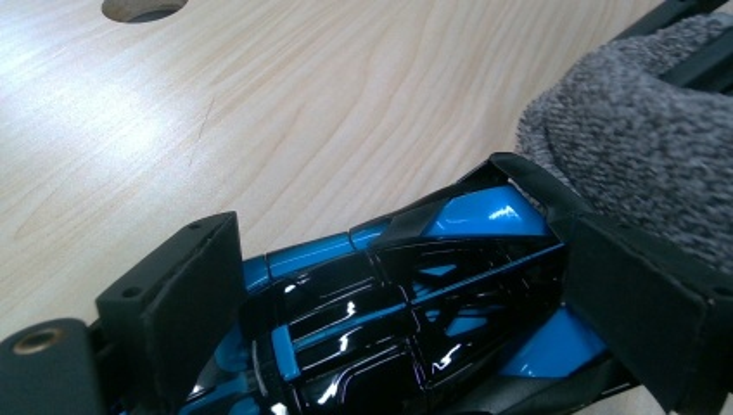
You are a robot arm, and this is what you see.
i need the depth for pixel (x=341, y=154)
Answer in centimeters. 15.9 cm
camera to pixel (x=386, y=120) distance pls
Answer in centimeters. 17.1 cm
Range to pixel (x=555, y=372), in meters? 0.085 m
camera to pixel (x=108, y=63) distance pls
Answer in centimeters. 19.2 cm
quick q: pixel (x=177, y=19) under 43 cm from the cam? Yep
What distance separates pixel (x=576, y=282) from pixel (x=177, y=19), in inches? 9.5 in
